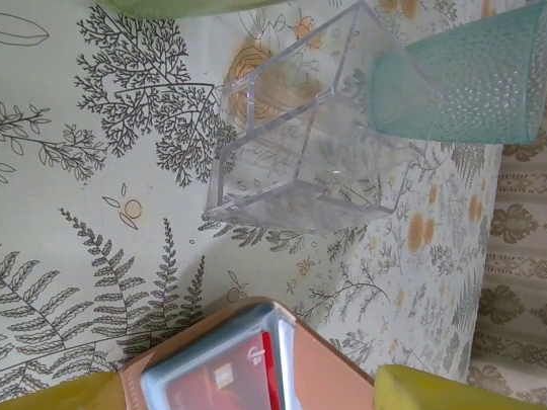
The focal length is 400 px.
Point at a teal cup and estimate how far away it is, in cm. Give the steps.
Pixel: (466, 76)
Opposite edges: (460, 25), (460, 142)
Apparent size = 142 - 25 = 117 px
Physical size ~ 6.8 cm
Depth = focal length * physical size / apparent size = 400 * 6.8 / 117 = 23.2 cm
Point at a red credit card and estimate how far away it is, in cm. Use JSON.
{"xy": [223, 405], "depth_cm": 17.4}
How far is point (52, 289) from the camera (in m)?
0.14
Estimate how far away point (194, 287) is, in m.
0.18
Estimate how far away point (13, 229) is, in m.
0.12
